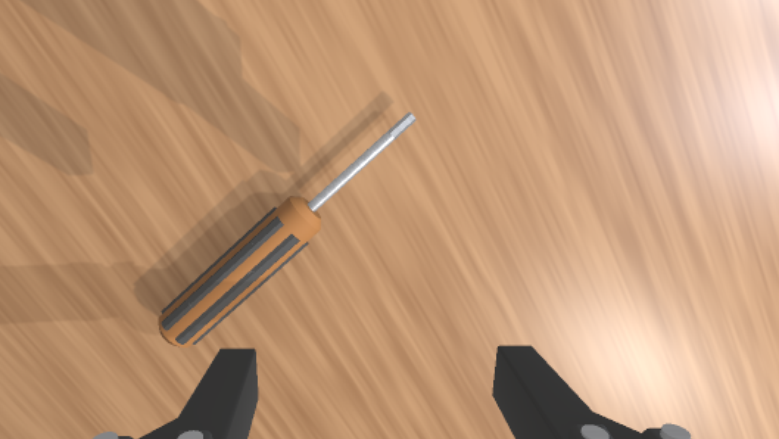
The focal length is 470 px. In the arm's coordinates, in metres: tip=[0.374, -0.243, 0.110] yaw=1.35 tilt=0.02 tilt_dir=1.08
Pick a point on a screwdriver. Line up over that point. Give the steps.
Screwdriver: pixel (256, 257)
Where the gripper would land: (359, 276)
Gap right in the image ≈ -0.038 m
Gap up in the image ≈ 0.014 m
Image right, in the arm's axes = (cos(yaw), sin(yaw)) = (cos(1.35), sin(1.35)) = (0.219, 0.976)
Image up, in the arm's axes = (-sin(yaw), cos(yaw)) = (-0.976, 0.219)
Move = gap right * image right + gap up * image up = -0.038 * (0.219, 0.976) + 0.014 * (-0.976, 0.219) = (-0.022, -0.034) m
Goal = tip + move = (0.374, -0.243) + (-0.022, -0.034) = (0.352, -0.277) m
Length of the move = sqrt((-0.022)^2 + (-0.034)^2) = 0.040 m
Lined up to begin with (within 0.02 m)? 0.040 >= 0.02, so no
